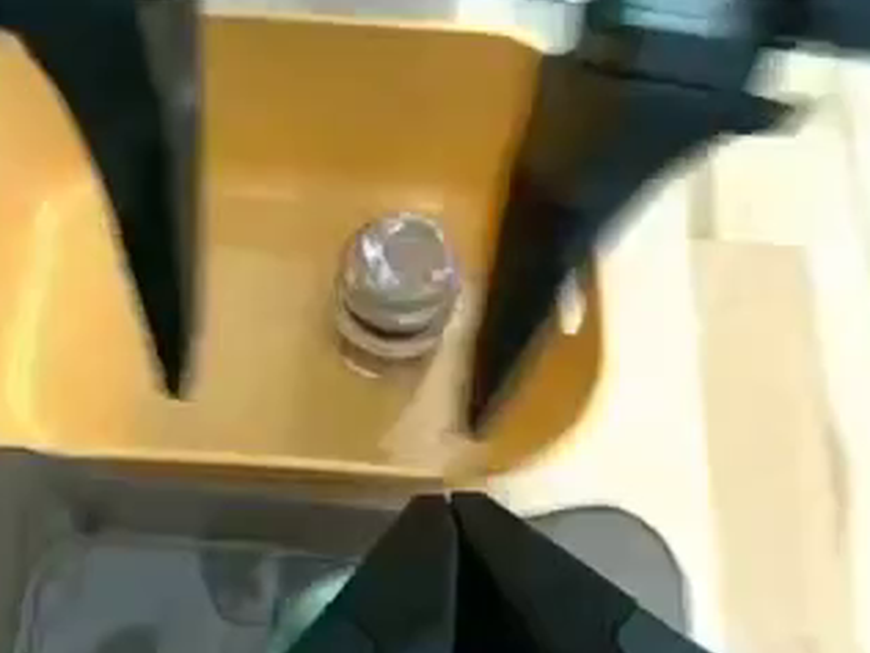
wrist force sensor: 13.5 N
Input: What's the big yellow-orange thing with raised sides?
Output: It's a plastic bin or tray.
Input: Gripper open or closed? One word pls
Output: Open
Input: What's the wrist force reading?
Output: The wrist force sensor reads 13.5 N.
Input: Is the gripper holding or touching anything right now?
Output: Nothing that I can see.
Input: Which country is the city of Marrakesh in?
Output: Marrakesh is in Morocco.
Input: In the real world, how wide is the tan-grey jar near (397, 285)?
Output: It measures about 40 millimetres.
